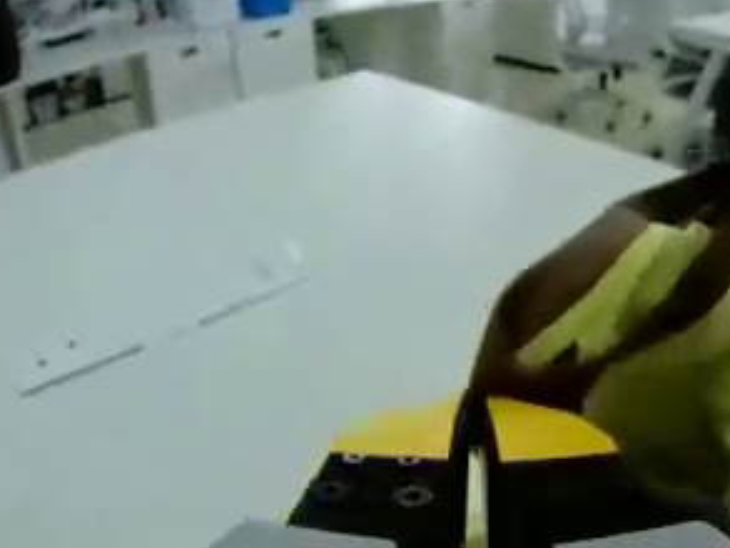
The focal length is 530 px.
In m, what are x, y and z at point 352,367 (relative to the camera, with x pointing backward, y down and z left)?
(-0.373, 0.067, 0.010)

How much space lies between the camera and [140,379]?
0.377m

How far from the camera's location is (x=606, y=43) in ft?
9.353

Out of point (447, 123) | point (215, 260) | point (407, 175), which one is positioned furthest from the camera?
point (447, 123)

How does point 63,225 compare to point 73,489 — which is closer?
point 73,489

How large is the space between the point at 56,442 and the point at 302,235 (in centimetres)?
31.4

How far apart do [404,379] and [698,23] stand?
6.819 ft

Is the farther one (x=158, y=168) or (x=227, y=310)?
(x=158, y=168)

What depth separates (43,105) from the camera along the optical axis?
385.5 centimetres

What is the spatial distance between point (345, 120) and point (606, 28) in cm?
299.1

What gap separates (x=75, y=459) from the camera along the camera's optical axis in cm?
31.1

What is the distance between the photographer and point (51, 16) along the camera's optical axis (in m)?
4.451

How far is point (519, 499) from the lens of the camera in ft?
0.249

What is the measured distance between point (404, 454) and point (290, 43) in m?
2.428

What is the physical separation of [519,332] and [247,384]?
27.4 cm

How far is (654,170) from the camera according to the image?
1.853 ft

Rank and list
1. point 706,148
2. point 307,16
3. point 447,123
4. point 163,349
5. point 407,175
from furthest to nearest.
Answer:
point 307,16 > point 706,148 > point 447,123 > point 407,175 > point 163,349

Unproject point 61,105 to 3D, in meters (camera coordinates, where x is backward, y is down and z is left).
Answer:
(-3.955, -1.302, 2.770)

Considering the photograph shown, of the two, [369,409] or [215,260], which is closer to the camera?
[369,409]

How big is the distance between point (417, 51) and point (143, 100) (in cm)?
157.5

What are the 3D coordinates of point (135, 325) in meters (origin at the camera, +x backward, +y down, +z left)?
(-0.430, 0.051, 0.201)

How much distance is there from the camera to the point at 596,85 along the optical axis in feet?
9.377

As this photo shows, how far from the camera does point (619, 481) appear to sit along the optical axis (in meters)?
0.074
